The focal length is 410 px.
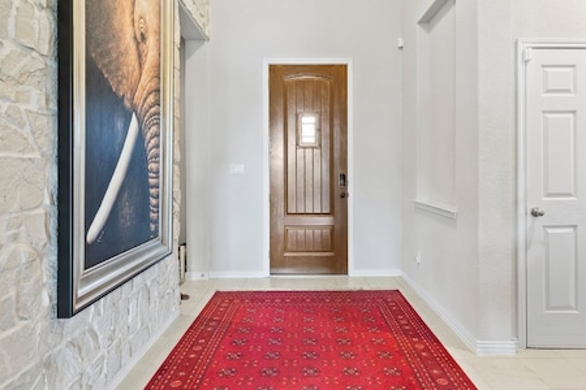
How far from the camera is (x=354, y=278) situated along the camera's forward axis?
14.2 feet

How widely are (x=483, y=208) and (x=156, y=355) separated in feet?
7.30

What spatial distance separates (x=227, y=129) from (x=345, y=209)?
1545 mm

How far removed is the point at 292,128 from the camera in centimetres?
438

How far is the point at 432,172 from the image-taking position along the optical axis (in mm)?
3592

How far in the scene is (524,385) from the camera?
2172mm

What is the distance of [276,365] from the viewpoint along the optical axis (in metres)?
2.45

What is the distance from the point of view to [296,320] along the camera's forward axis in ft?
10.4

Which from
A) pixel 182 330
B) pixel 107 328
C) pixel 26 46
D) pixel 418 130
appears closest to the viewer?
pixel 26 46

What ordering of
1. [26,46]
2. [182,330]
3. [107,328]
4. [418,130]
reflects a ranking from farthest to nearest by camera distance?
[418,130], [182,330], [107,328], [26,46]

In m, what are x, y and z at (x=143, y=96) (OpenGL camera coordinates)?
(-0.88, 0.58, -2.41)

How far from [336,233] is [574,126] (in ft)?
8.16

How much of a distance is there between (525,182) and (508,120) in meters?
0.44

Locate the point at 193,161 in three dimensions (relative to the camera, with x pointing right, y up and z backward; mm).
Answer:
(-1049, 359, -4340)

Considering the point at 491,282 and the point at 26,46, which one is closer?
the point at 26,46

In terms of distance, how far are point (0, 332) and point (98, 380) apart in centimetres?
83

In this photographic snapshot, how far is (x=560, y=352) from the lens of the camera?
257 centimetres

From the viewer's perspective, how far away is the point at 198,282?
4284 mm

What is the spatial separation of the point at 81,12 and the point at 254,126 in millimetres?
2710

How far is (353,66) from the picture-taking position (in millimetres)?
4294

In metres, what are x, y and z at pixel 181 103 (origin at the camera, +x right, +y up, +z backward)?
(-1.19, 1.00, -4.39)

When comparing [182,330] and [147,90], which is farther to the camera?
[182,330]

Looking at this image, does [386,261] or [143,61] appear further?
[386,261]
